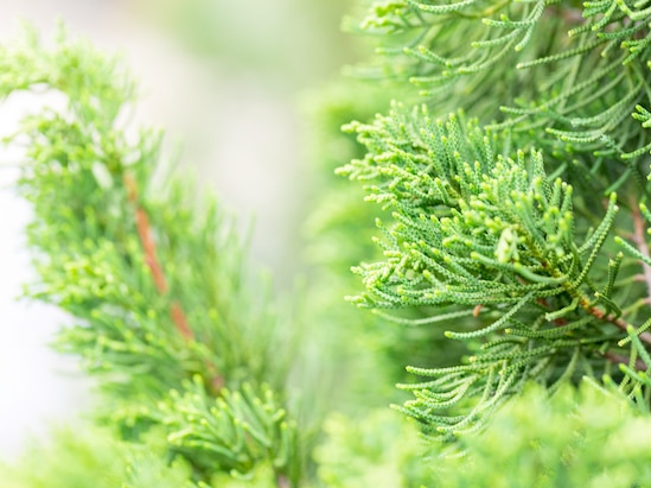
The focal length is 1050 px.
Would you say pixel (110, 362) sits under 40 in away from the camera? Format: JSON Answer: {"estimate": true}
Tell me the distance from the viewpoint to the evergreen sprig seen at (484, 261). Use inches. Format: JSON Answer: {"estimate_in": 11.8}
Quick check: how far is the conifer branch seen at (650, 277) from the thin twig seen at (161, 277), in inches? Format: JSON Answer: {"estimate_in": 7.9}
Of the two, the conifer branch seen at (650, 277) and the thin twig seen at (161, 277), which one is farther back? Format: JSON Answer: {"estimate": "thin twig"}
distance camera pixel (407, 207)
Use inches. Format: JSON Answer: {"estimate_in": 12.8}
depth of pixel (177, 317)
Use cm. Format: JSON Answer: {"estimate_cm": 43.4}
